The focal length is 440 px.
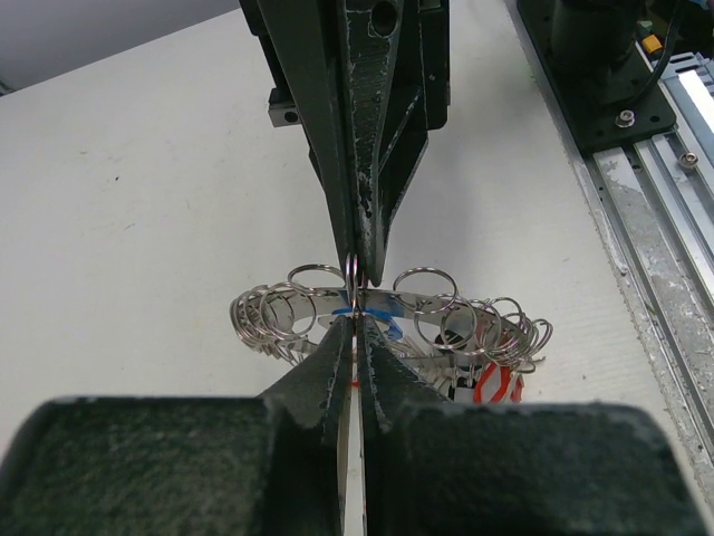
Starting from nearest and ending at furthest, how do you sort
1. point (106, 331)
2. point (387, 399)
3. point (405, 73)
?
1. point (387, 399)
2. point (405, 73)
3. point (106, 331)

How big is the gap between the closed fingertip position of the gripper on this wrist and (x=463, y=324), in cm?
4.4

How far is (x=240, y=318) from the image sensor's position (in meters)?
0.180

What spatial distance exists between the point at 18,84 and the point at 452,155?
709 mm

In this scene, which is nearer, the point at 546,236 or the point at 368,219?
the point at 368,219

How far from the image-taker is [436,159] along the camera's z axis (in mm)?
380

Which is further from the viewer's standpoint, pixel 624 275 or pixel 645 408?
pixel 624 275

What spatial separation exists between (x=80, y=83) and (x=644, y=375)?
711 millimetres

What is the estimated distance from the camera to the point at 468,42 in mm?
424

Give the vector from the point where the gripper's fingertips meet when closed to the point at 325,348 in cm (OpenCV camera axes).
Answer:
(-0.8, 0.1, -4.0)

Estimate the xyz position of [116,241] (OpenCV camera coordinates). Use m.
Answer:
(-0.248, -0.032, 0.446)

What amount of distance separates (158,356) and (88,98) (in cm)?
39.5

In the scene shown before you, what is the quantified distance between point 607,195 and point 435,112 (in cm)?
22.2

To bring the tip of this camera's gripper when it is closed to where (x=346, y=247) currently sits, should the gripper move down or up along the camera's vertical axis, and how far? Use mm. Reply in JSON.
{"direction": "up", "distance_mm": 26}

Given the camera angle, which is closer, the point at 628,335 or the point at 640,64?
the point at 628,335

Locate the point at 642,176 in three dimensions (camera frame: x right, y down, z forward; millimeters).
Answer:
(219, -73, 333)

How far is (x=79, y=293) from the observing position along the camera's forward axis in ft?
1.419

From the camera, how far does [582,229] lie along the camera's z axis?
322 mm

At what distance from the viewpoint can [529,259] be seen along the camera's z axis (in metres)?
0.323

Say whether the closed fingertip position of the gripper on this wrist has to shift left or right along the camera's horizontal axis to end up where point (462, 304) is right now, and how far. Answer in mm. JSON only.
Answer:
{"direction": "right", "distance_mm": 39}

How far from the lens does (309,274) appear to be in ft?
1.210

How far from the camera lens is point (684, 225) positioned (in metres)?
0.307

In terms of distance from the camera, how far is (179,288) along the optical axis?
40.1 centimetres

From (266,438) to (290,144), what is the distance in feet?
1.406

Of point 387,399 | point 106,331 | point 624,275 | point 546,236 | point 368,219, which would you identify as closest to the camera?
point 387,399

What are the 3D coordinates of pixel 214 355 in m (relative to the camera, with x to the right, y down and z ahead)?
(-0.119, 0.069, 0.363)

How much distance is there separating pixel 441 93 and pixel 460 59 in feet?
0.926
